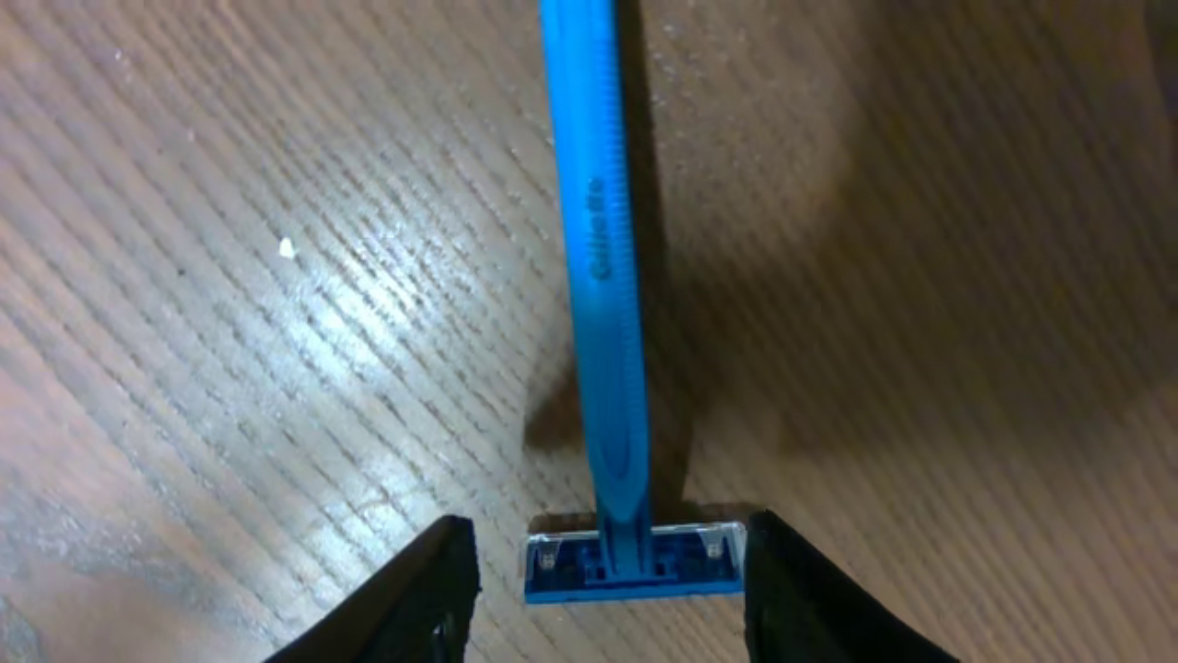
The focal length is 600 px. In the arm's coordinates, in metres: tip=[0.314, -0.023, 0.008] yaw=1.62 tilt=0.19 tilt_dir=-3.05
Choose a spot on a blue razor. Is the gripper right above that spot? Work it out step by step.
Blue razor: pixel (599, 242)
Going straight down, the gripper lands at: (589, 527)
Offset right in the image ≈ 0.001 m
Offset up in the image ≈ 0.047 m
Image right, in the arm's axes = (cos(yaw), sin(yaw)) = (cos(1.62), sin(1.62)) = (-0.049, 0.999)
Image up, in the arm's axes = (-sin(yaw), cos(yaw)) = (-0.999, -0.049)
Move = offset right × image right + offset up × image up = 0.001 × (-0.049, 0.999) + 0.047 × (-0.999, -0.049) = (-0.047, -0.001) m
New position = tip + move = (0.314, -0.023) + (-0.047, -0.001) = (0.267, -0.024) m
Length of the move = √((-0.047)² + (-0.001)²) = 0.047 m
Lined up (within 0.02 m)? 0.047 ≥ 0.02, so no
